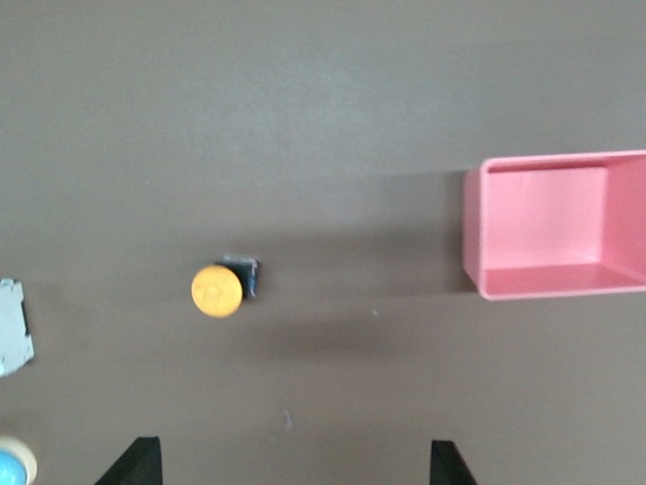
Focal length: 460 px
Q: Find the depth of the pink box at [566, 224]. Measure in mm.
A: 418
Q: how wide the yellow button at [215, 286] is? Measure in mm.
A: 39
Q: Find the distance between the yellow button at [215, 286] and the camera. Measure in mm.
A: 347
